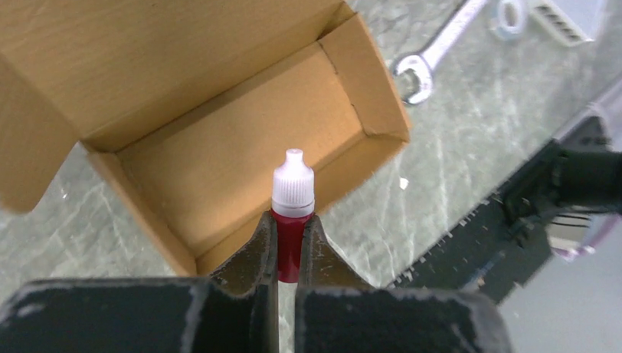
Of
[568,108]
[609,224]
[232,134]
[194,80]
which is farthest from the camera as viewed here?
[609,224]

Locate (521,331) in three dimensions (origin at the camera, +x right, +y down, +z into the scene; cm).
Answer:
(24.8, 18.2, 38.4)

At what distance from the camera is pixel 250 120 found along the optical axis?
241mm

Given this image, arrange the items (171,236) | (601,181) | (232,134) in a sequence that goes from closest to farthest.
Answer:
(171,236), (232,134), (601,181)

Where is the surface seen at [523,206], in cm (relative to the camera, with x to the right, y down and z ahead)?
(23.2, 3.2, 35.8)

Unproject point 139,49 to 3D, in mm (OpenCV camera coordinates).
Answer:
(-75, -56, 145)

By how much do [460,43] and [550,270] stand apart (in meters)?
0.298

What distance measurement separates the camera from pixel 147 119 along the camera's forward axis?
0.622 feet

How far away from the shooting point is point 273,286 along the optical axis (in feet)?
0.233

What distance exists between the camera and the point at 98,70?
0.457ft

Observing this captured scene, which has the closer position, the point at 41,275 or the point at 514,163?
the point at 41,275

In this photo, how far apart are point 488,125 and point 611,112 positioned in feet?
0.784

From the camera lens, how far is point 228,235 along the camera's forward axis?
0.777ft

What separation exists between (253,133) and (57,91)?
4.90 inches

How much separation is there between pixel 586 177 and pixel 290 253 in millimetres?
382

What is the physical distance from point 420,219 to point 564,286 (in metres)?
0.262

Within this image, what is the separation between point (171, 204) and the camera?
221 mm

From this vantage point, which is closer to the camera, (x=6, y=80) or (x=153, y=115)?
(x=6, y=80)

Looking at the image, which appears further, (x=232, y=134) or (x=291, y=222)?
(x=232, y=134)

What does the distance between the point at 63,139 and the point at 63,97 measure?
0.063 ft

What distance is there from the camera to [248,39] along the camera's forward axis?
7.25 inches

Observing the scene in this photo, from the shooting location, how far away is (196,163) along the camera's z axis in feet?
0.743

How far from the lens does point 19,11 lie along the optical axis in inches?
4.20
